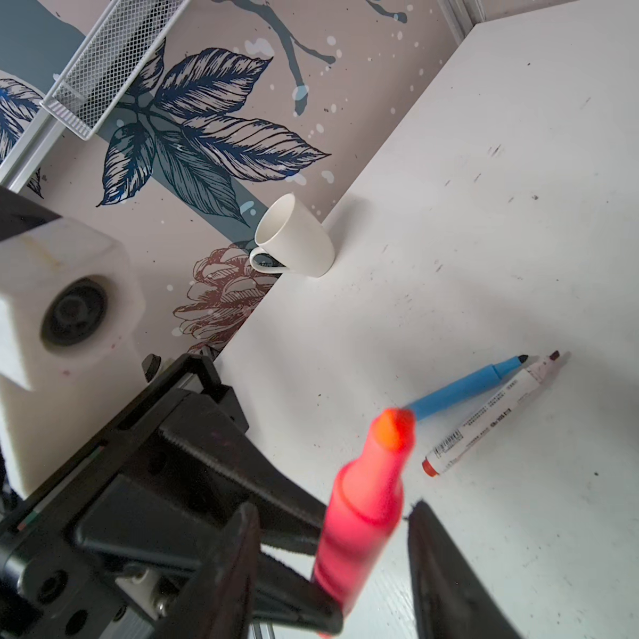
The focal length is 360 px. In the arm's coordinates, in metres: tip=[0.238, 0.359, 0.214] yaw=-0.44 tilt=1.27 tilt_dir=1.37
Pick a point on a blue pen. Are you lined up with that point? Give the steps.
Blue pen: pixel (488, 378)
Spot straight below the gripper: (333, 520)
Offset right in the image ≈ 0.011 m
Offset up in the image ≈ 0.133 m
Image right, in the arm's axes = (cos(yaw), sin(yaw)) = (cos(-0.44), sin(-0.44)) = (0.905, -0.426)
Image up, in the arm's axes = (-sin(yaw), cos(yaw)) = (0.426, 0.905)
Move = offset right * image right + offset up * image up = 0.011 * (0.905, -0.426) + 0.133 * (0.426, 0.905) = (0.067, 0.116) m
Target = tip + move = (0.238, 0.359) + (0.067, 0.116) = (0.305, 0.475) m
Distance to move = sqrt(0.067^2 + 0.116^2) = 0.134 m
Lined up (within 0.02 m)? 0.134 >= 0.02, so no
